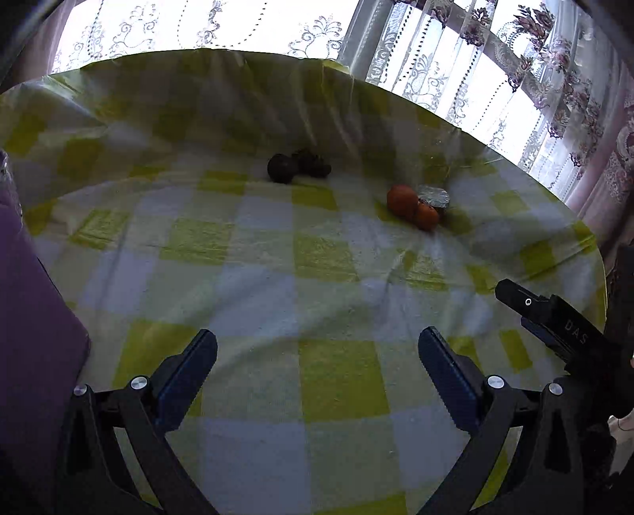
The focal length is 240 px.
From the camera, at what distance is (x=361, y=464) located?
10.3cm

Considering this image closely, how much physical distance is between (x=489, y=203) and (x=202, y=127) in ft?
1.52

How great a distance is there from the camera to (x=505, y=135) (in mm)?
451

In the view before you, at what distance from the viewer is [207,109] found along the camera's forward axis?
0.919ft

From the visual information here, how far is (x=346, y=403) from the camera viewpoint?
131 mm

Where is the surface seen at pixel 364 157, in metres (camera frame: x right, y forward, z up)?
(0.075, 0.369, 0.173)

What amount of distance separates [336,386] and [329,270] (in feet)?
0.33

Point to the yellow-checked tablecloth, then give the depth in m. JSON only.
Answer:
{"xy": [317, 300], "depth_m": 0.183}

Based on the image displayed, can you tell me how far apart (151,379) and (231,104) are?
1.184 feet

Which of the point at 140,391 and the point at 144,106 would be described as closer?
the point at 140,391

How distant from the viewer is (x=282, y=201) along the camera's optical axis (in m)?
0.27

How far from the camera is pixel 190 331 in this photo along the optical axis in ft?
0.44

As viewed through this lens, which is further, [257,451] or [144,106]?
[144,106]

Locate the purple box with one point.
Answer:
[28,316]

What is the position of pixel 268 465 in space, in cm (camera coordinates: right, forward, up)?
(-2.6, 9.3, -10.6)

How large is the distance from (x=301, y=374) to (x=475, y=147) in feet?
1.68

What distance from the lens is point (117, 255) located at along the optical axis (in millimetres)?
151

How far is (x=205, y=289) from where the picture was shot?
0.16 metres

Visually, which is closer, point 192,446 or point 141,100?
point 192,446
